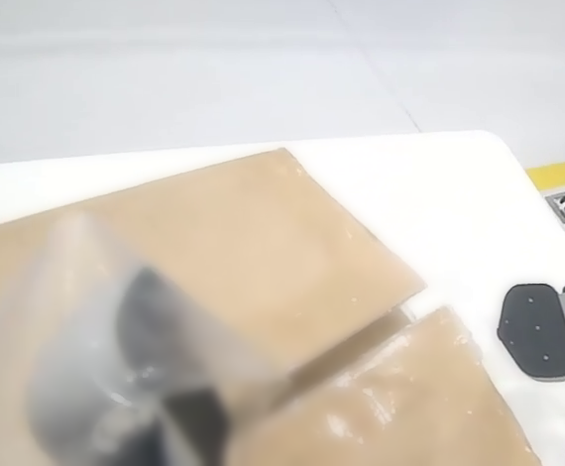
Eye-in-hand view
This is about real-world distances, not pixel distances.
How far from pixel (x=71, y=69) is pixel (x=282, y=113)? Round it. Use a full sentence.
The actual distance between pixel (x=282, y=113) and pixel (x=71, y=69) is close to 2 ft.
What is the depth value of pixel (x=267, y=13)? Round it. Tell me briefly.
The depth of pixel (x=267, y=13) is 6 ft.
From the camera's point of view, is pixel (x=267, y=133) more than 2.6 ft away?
yes
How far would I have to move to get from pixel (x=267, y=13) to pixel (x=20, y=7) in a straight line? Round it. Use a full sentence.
A string stretched from pixel (x=267, y=13) to pixel (x=20, y=7) would measure 2 ft.
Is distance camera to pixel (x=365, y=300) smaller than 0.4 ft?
no
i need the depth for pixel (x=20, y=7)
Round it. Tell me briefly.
Pixel (x=20, y=7) sits 5 ft from the camera.
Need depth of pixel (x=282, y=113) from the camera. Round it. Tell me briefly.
The camera is separated from pixel (x=282, y=113) by 5 ft.
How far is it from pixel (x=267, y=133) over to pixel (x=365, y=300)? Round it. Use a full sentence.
A straight line from pixel (x=267, y=133) to pixel (x=365, y=300) would be 4 ft long.
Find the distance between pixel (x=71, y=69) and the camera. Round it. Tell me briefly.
Pixel (x=71, y=69) lies at roughly 5 ft from the camera.
